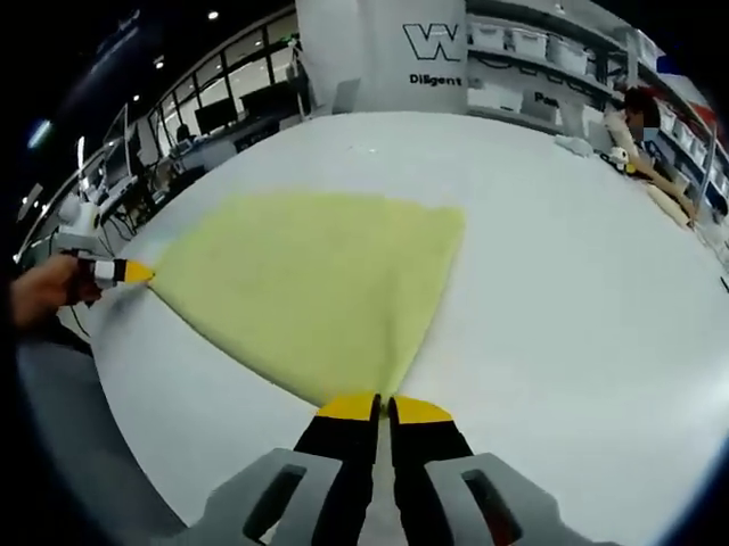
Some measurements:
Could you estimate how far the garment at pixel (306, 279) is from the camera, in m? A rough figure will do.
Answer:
Approximately 0.19 metres.
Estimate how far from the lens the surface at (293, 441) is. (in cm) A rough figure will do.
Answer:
11 centimetres.
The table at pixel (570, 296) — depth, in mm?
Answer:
Depth: 160 millimetres.
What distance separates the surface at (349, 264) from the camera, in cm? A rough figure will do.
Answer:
That's 19 centimetres.
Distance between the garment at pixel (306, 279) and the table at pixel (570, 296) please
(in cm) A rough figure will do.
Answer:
Close to 23 centimetres.
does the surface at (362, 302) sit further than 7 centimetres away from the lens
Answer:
Yes.
